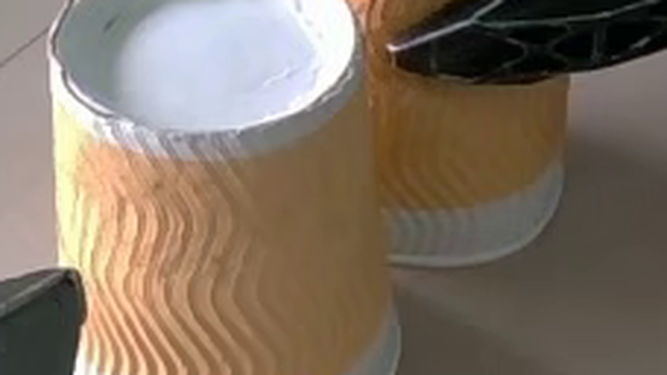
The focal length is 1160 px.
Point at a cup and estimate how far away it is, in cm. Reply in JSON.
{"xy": [220, 229], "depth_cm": 19.3}
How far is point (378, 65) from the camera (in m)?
0.239
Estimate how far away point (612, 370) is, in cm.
25.1
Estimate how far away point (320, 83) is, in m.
0.192
